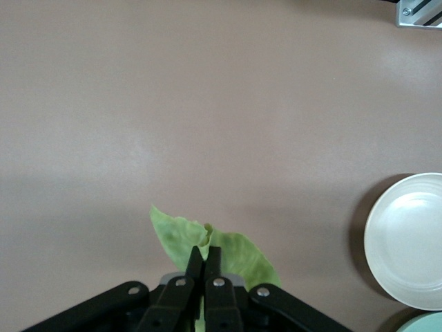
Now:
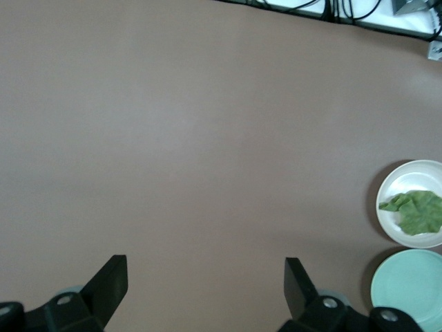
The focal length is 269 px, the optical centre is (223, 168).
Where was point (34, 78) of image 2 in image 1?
out of view
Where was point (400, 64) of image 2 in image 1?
[363, 38]
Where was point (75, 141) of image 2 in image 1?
out of view
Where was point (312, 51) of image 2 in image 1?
[234, 34]
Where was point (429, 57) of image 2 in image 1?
[400, 24]
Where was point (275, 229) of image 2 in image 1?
hidden
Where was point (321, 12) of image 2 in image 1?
out of view
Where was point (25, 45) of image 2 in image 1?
out of view
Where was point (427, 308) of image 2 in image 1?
out of view
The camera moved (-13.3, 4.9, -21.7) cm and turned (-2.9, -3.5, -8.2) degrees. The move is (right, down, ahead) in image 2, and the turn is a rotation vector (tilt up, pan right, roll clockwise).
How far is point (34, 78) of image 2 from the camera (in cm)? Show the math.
In image 1: out of view, so can't triangulate
Depth by eye ≈ 65.5 cm
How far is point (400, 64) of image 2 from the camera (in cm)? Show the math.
In image 1: (363, 38)
Lens distortion: small
Without the rotation = (363, 38) rotated by (2.9, 3.5, 8.2) degrees = (408, 40)
Shift in y = 40 − 64 = -24 px
Pixels from centre = 40 − 168 = -128 px
Depth = (focal length × move down − pixels from centre × move ahead) ÷ shift = (269 × 4.9 − (-128) × (-21.7)) ÷ (-24) = (1318.1 − 2777.6) ÷ (-24) = -1459.5 ÷ (-24) = 60.8 cm
